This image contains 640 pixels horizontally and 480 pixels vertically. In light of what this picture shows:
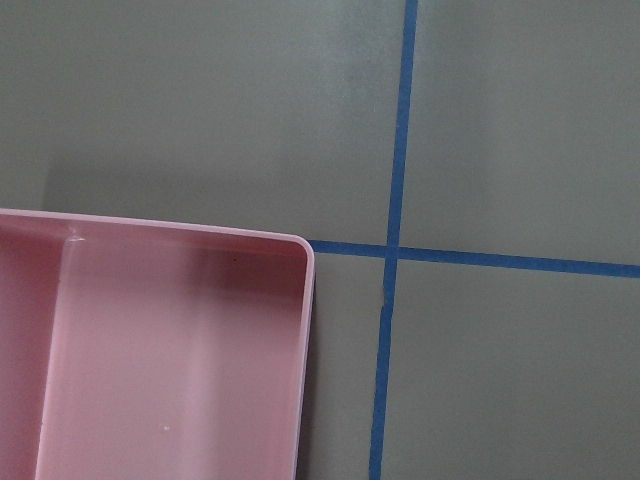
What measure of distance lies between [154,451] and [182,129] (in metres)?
0.277

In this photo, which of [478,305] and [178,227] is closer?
[178,227]

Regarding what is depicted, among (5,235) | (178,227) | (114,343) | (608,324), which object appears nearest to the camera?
(178,227)

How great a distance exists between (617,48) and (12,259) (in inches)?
20.36

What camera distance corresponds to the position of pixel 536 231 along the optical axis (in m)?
0.379

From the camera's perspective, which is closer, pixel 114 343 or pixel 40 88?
pixel 114 343

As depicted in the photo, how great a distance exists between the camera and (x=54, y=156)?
1.372 ft

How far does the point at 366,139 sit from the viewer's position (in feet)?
1.300

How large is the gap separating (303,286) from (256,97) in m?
0.171

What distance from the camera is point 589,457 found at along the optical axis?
364mm

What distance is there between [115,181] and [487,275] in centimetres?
33.1

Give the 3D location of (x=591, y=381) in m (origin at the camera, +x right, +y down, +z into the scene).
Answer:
(0.215, 0.114, 0.368)

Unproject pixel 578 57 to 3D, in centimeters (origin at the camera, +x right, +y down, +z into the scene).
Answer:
(21.6, -15.2, 38.7)

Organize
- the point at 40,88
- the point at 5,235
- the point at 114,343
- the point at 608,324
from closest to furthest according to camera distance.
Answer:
the point at 5,235 → the point at 608,324 → the point at 114,343 → the point at 40,88

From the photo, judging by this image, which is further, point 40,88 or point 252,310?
point 40,88

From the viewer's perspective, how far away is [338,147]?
0.398 meters

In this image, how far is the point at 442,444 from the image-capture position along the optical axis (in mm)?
373

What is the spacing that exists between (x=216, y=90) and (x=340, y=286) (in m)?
0.205

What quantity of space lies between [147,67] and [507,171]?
32.9cm

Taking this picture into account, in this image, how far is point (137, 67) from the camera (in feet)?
1.372

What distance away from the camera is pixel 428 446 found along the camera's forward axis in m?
0.374

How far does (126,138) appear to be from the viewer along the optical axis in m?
0.414

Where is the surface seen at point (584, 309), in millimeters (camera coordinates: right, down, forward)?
(212, 57, 372)
